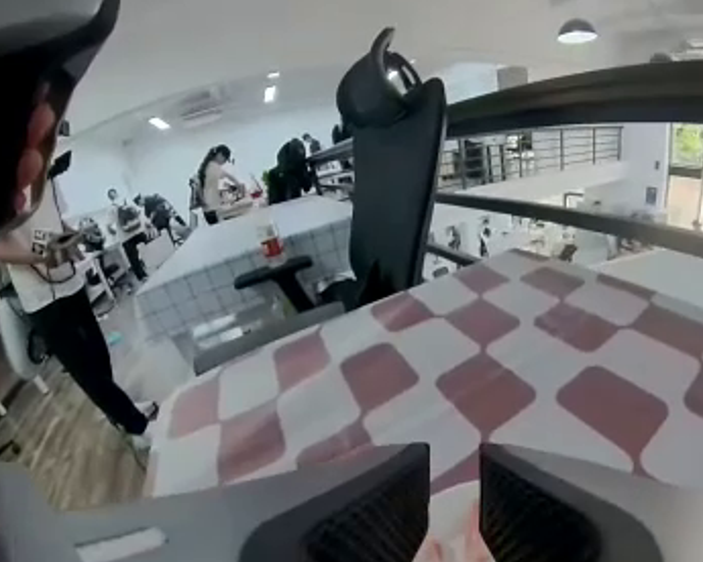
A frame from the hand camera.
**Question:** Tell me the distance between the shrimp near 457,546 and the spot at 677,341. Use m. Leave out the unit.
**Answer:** 0.270

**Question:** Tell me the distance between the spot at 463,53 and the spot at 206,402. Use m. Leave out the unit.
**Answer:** 4.748

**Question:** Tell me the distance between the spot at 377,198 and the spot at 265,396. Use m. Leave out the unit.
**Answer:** 0.509

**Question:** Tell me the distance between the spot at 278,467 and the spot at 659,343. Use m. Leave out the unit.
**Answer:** 0.362

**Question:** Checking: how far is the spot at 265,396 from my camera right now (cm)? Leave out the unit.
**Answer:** 32.5

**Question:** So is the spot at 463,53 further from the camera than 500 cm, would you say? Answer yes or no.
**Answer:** No.

